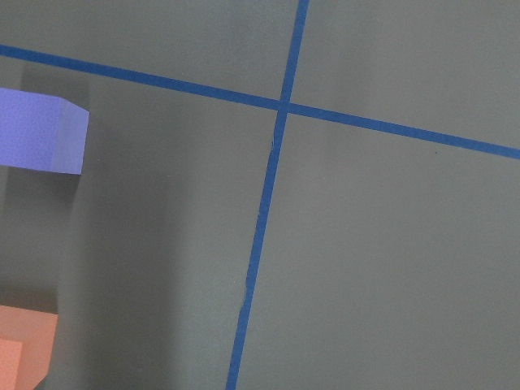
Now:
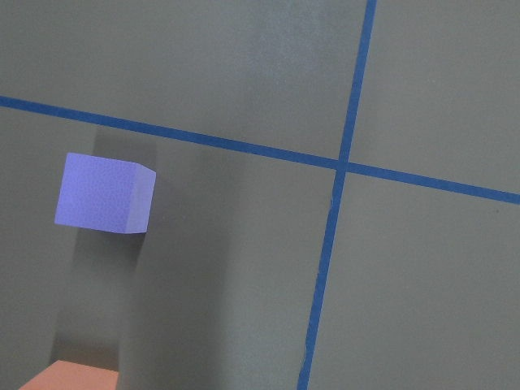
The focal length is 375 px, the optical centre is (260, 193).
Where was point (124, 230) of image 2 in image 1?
[49, 168]
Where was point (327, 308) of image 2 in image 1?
[267, 249]
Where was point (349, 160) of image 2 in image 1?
[291, 101]
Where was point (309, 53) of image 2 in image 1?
out of view
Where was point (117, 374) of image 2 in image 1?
[56, 316]
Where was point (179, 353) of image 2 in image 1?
[119, 294]
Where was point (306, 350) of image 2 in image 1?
[246, 290]
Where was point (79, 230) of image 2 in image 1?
[9, 170]
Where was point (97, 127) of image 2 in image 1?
[24, 63]
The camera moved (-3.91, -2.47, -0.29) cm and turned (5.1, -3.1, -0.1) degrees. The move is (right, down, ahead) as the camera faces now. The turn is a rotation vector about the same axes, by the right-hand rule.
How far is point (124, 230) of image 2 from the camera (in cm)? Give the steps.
In image 1: (49, 168)
Lens distortion: small
With the camera's turn undone = (49, 168) rotated by (-5.1, 3.1, 0.1) degrees = (75, 201)
Parallax in x = 75 - 124 = -49 px
Pixels from centre = 75 - 260 = -185 px
Depth = (focal length · move right - pixels from centre · move ahead) / parallax = (375 · (-3.91) - (-185) · (-0.29)) / (-49) = (-1466.25 - 53.65) / (-49) = -1519.9 / (-49) = 31.0 cm
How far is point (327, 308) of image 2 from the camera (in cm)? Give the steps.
In image 1: (267, 249)
Lens distortion: small
With the camera's turn undone = (267, 249) rotated by (-5.1, 3.1, 0.1) degrees = (288, 284)
Parallax in x = 288 - 327 = -39 px
Pixels from centre = 288 - 260 = 28 px
Depth = (focal length · move right - pixels from centre · move ahead) / parallax = (375 · (-3.91) - 28 · (-0.29)) / (-39) = (-1466.25 - (-8.12)) / (-39) = -1458.13 / (-39) = 37.4 cm
